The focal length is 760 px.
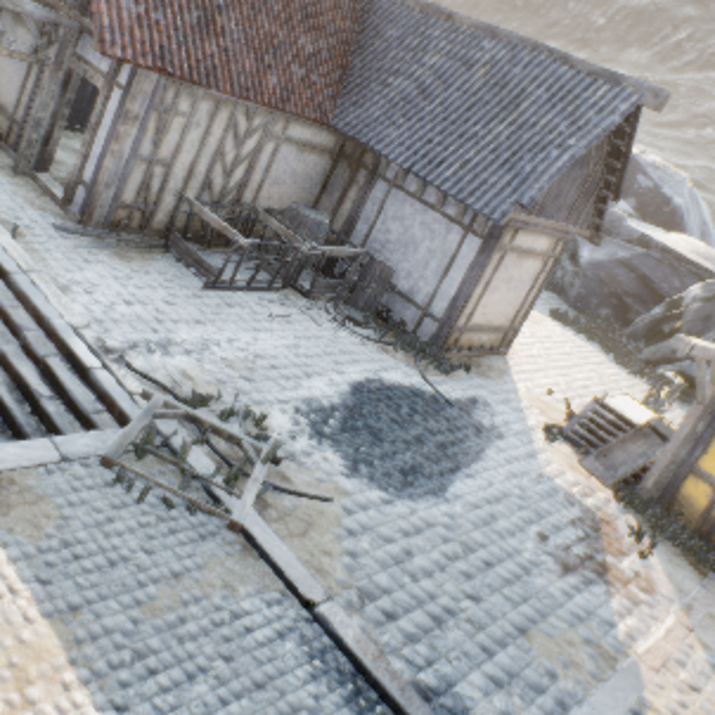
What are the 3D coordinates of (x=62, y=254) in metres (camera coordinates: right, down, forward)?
(-4.48, -1.60, 11.15)

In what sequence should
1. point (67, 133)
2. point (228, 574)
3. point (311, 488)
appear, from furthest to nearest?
point (67, 133) > point (311, 488) > point (228, 574)

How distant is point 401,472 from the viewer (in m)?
10.2

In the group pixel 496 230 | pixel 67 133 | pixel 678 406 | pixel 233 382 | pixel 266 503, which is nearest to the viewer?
pixel 266 503

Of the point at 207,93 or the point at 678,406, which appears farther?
the point at 678,406

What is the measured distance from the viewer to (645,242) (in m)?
25.6

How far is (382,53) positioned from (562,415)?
27.4 ft

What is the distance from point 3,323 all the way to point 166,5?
5.87 metres

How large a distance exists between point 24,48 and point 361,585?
1169cm

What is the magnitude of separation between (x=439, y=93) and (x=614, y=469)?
7.65 meters

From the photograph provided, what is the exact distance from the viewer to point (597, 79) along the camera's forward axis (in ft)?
45.6

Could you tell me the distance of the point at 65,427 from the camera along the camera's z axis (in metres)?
8.30

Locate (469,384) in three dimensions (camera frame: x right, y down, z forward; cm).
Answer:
(203, 41, 1423)

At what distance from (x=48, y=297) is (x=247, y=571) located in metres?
4.77

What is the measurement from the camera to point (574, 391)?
16.8 metres

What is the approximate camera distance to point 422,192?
47.6ft

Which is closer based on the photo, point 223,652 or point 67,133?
point 223,652

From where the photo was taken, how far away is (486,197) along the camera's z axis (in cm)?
1295

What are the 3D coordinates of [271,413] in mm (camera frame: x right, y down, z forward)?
(-1141, 658, 9917)

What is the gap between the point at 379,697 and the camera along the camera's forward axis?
6735mm

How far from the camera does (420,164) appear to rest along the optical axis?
13.6m

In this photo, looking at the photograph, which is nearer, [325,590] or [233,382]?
[325,590]

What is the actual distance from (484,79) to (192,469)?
10.3 meters
